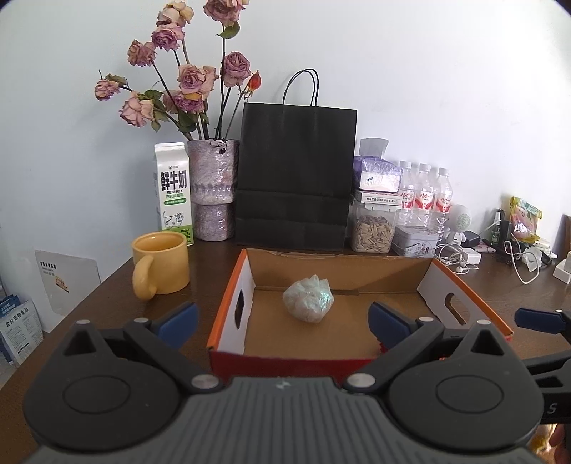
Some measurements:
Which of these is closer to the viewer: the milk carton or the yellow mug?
yellow mug

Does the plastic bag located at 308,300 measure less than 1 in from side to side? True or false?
false

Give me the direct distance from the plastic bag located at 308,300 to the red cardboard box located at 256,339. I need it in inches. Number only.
3.3

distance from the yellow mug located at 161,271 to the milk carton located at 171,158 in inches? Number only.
10.4

